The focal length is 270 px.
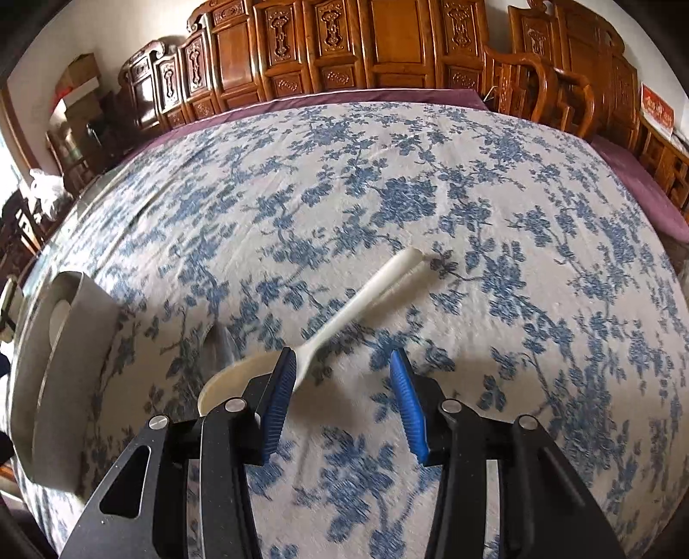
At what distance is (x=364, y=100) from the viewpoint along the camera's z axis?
0.67m

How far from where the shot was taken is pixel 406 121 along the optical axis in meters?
0.30

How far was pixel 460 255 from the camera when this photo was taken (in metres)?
0.16

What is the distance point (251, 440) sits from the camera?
65 millimetres

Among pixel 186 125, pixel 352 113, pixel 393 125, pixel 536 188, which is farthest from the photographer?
pixel 186 125

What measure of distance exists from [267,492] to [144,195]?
0.43m

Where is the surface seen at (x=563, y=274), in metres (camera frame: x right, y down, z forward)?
(0.158, -0.011, 0.141)

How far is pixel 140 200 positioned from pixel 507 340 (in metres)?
0.47

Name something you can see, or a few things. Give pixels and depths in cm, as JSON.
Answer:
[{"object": "white spoon", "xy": [345, 314], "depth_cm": 14.5}]

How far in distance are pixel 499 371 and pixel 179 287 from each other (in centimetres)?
22.6

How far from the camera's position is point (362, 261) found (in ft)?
0.56

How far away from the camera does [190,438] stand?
65 millimetres

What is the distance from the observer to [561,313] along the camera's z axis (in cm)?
12.7

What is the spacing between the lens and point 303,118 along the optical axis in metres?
0.35

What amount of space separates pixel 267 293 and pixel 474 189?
0.19 m

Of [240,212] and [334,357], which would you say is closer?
[334,357]

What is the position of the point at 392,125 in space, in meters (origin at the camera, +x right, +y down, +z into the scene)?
(0.065, -0.215, 0.293)

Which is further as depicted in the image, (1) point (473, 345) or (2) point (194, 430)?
(1) point (473, 345)
